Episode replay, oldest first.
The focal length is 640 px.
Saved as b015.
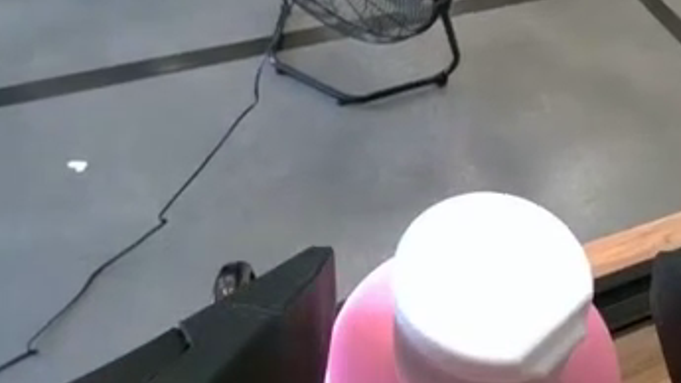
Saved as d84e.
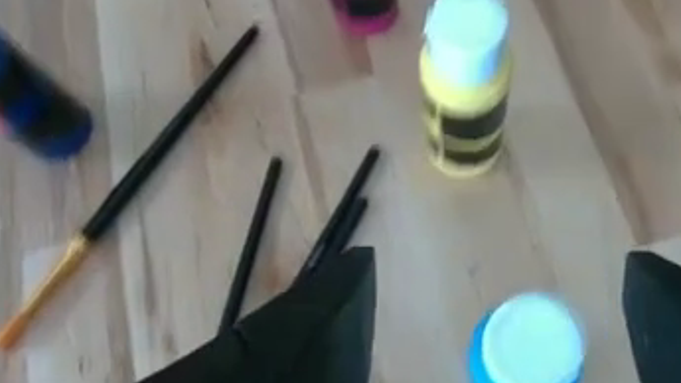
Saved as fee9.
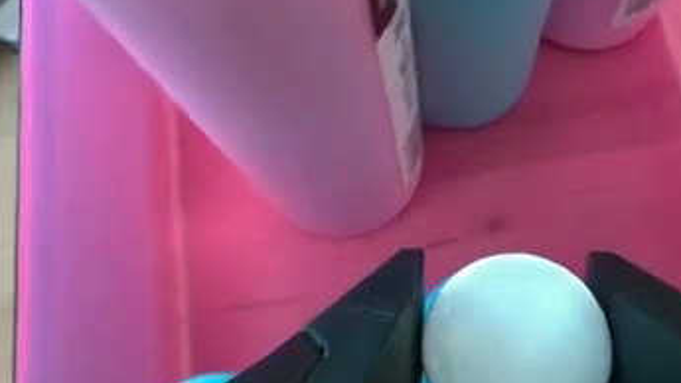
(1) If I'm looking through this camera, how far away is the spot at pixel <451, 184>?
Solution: Estimated at 0.20 metres.
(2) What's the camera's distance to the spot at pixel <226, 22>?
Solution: It's roughly 0.08 metres from the lens.
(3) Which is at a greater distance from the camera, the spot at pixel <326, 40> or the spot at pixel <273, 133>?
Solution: The spot at pixel <273, 133> is farther.
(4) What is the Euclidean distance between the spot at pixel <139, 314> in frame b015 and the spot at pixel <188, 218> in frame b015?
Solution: approx 0.23 metres
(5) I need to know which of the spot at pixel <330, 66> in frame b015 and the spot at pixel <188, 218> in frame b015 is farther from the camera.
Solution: The spot at pixel <330, 66> in frame b015, it's more distant.
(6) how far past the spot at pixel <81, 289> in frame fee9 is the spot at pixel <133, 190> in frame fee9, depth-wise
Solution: The spot at pixel <133, 190> in frame fee9 is 0.04 metres farther back.
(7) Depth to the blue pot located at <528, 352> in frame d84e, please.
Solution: Approximately 0.16 metres.
